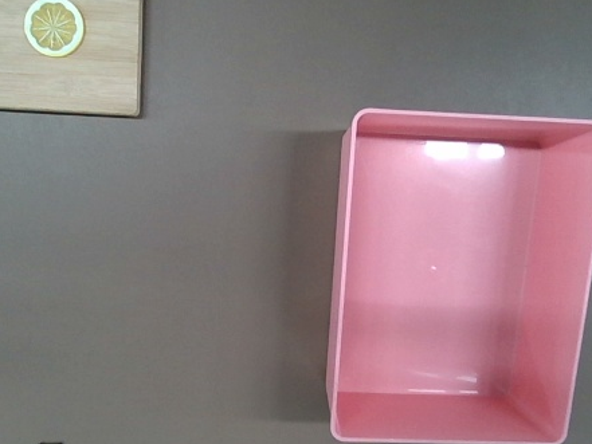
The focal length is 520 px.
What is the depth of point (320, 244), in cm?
57.9
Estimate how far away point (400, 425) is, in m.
0.533
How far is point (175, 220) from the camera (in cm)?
57.2
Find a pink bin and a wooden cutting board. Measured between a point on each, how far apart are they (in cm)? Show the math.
Pink bin: at (471, 212), depth ≈ 57.5 cm
Wooden cutting board: at (0, 74), depth ≈ 53.8 cm
Difference in the image plane ≈ 52.5 cm
Depth difference = 57.5 - 53.8 = 3.7 cm
Distance = √(difference in the image plane² + depth difference²) = √(52.5² + 3.7²) = 52.6 cm
